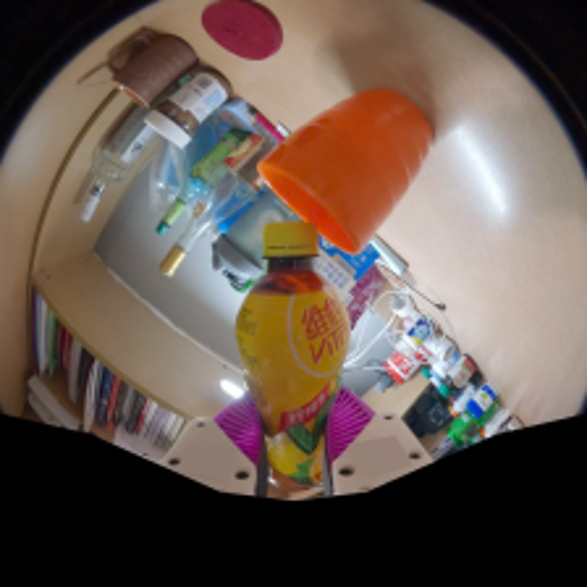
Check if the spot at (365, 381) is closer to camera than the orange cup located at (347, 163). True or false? False
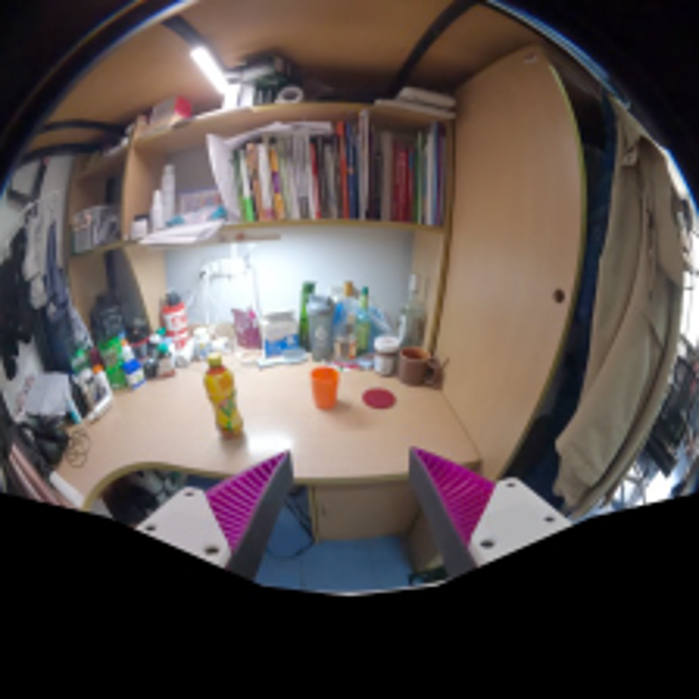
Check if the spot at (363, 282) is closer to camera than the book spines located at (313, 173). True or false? False
